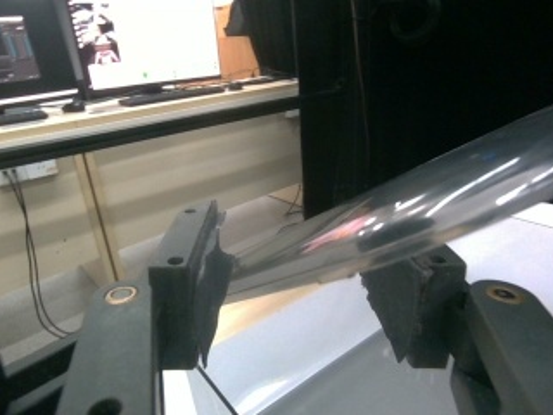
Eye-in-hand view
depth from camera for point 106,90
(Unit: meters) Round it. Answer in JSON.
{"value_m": 1.48}
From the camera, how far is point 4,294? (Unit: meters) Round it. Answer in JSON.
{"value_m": 1.14}
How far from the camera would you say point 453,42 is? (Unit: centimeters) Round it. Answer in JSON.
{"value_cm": 120}
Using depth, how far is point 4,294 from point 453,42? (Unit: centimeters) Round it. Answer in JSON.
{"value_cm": 163}
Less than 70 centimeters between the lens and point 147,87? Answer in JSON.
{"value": false}
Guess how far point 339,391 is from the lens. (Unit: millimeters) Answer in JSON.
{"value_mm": 252}
